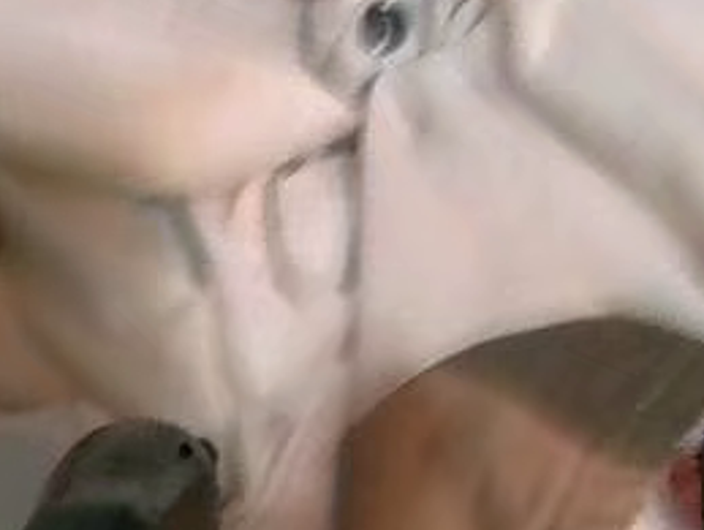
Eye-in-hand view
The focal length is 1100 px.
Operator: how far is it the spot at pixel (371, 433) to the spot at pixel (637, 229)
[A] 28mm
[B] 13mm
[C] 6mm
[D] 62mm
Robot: [D] 62mm
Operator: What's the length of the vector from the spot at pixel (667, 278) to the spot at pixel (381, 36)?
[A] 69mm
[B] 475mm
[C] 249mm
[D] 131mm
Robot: [A] 69mm
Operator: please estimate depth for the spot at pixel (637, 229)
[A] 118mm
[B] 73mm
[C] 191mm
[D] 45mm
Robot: [C] 191mm
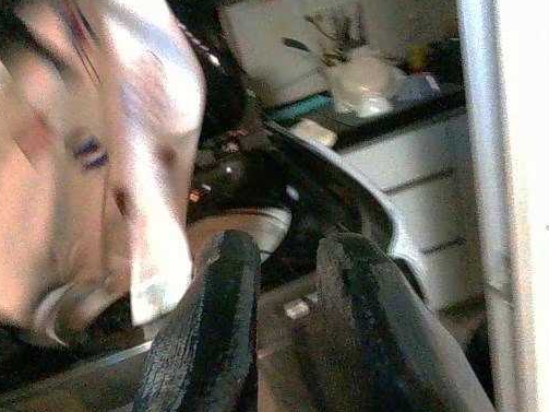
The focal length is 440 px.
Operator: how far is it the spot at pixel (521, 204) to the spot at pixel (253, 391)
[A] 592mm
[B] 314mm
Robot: [B] 314mm
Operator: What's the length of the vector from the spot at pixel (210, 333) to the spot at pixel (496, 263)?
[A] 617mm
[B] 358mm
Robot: [B] 358mm
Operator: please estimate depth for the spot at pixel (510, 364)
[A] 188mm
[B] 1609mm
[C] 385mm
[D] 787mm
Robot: [C] 385mm
